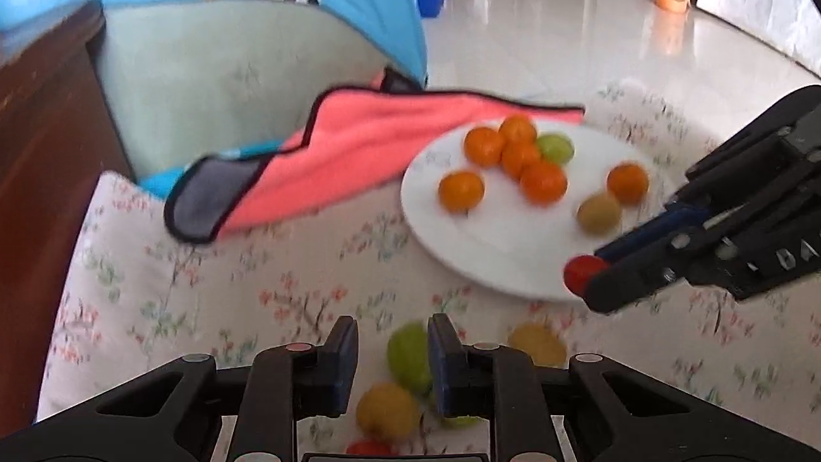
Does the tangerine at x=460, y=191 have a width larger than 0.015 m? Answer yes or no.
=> yes
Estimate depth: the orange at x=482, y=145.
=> 0.353 m
